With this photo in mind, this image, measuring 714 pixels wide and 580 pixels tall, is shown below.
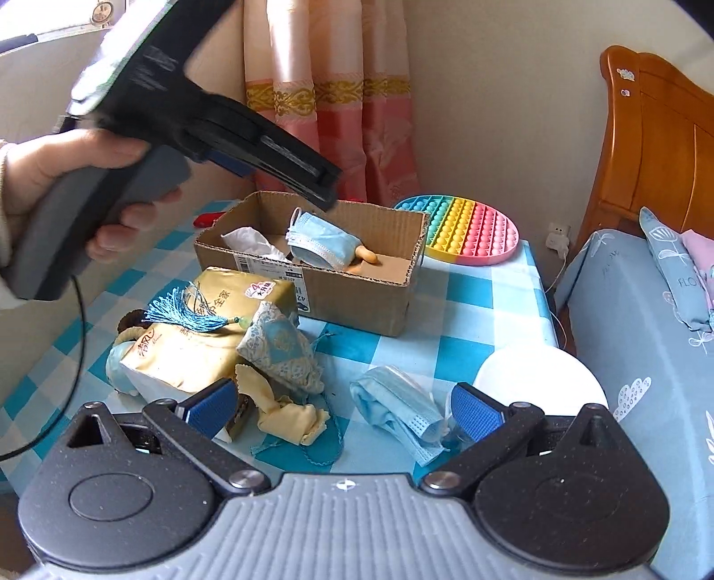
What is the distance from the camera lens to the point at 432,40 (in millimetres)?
774

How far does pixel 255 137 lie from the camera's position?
5.53 inches

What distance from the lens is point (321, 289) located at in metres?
0.298

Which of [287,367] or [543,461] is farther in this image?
[287,367]

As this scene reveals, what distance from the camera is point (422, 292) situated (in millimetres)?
363

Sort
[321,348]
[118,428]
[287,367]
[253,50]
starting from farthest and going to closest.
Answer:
1. [253,50]
2. [321,348]
3. [287,367]
4. [118,428]

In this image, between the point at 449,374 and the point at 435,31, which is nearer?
the point at 449,374

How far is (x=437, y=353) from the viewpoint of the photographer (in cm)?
29.5

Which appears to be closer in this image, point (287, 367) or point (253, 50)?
point (287, 367)

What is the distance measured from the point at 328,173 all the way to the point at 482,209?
16.83 inches

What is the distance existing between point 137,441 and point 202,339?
0.513 ft

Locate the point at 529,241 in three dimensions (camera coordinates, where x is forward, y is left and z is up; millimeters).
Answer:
(1093, -690, 244)

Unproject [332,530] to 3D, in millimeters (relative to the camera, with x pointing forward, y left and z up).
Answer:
(45, 2, -36)

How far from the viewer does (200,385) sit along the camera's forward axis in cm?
19.7

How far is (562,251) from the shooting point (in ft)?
3.319

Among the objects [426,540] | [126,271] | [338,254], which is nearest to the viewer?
[426,540]

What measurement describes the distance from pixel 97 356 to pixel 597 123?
1360 millimetres

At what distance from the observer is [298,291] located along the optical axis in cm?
31.0

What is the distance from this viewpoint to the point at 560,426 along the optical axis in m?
0.076

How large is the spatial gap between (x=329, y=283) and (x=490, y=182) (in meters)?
0.981

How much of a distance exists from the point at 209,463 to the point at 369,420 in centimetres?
19.0

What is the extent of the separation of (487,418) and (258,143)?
0.500ft

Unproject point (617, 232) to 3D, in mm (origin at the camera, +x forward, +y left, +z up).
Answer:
(735, -824, 224)
